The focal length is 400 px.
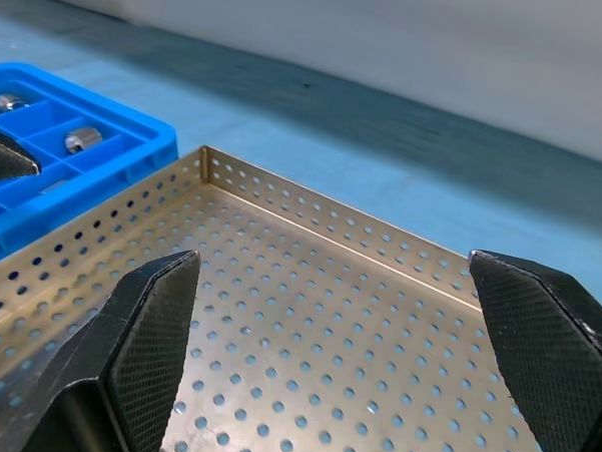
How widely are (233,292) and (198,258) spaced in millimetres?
183

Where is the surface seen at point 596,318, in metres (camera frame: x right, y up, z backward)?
(0.048, -0.015, -0.066)

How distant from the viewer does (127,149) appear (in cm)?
33.8

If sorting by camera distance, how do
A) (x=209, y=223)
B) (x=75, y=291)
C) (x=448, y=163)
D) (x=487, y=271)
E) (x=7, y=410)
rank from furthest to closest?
1. (x=448, y=163)
2. (x=209, y=223)
3. (x=75, y=291)
4. (x=7, y=410)
5. (x=487, y=271)

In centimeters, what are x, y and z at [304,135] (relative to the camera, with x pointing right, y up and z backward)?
(0.3, 10.0, -44.2)

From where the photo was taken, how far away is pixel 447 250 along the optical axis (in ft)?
0.921

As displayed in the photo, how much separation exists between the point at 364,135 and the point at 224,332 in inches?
11.47

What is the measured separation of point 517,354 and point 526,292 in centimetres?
1.3

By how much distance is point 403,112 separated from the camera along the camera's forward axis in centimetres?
50.7

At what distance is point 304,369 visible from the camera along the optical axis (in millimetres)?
238

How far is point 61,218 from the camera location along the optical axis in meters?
0.251

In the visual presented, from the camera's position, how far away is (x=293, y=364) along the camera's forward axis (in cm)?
23.9

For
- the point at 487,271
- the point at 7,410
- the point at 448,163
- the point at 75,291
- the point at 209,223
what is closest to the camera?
the point at 487,271

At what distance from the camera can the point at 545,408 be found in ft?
0.236

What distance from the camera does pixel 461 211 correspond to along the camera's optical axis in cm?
36.5

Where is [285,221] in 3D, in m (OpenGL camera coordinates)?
(-0.013, 0.003, -0.336)

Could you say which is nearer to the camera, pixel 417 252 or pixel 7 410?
pixel 7 410

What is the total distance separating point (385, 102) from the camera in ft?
1.715

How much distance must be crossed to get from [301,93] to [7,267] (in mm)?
399

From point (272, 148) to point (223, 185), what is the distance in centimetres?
8.6

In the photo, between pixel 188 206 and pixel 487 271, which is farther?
pixel 188 206

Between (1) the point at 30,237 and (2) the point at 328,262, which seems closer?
(1) the point at 30,237

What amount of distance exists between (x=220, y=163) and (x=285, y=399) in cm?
20.4
